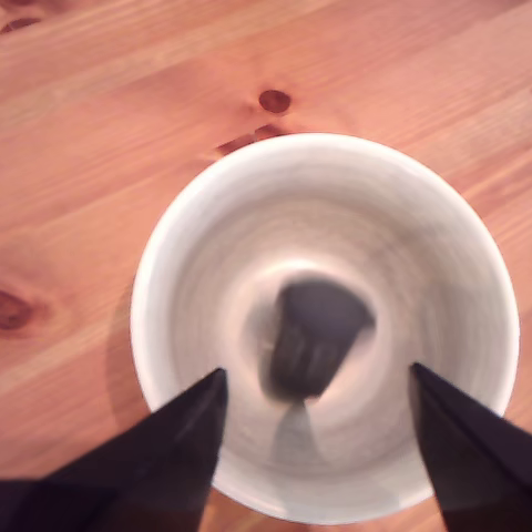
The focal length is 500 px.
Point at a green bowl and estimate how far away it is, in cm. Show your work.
Position in the image: (176, 261)
Endpoints: (217, 489), (429, 170)
Apparent span = sqrt((429 - 217)^2 + (489 - 170)^2) = 383 px
Physical span ≈ 12.3 cm
Depth = focal length * physical span / apparent span = 500 * 12.3 / 383 = 16.1 cm
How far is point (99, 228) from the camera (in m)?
0.208
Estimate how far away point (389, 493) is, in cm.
14.4
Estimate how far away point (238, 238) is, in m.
0.198
